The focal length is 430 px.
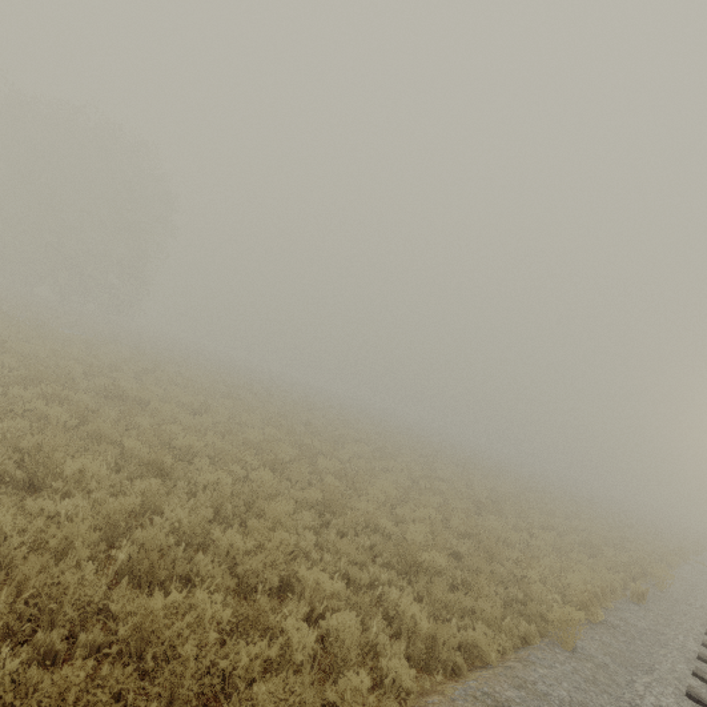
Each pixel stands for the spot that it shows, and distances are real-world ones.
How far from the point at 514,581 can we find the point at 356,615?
15.0ft

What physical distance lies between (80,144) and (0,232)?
32.1 ft

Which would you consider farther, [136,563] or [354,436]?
[354,436]

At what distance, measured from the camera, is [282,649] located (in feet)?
13.8

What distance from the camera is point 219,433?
1232 cm

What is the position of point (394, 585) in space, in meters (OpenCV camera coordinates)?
(0.67, 3.83, 6.78)

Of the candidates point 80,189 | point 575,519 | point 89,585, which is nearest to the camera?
point 89,585

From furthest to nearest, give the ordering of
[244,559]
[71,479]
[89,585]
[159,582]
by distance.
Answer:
[71,479], [244,559], [159,582], [89,585]

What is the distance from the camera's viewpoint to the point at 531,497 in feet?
73.2

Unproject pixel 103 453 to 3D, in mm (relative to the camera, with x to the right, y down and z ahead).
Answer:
(-4561, 1851, 7591)

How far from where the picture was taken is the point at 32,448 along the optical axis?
251 inches

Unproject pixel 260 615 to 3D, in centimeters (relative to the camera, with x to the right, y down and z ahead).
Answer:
(-97, 274, 424)

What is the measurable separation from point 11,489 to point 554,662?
772 centimetres

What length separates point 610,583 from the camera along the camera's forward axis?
404 inches

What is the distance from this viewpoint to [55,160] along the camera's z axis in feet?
114

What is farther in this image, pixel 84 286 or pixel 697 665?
pixel 84 286

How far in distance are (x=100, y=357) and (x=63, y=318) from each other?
14173mm

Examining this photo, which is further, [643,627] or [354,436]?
[354,436]
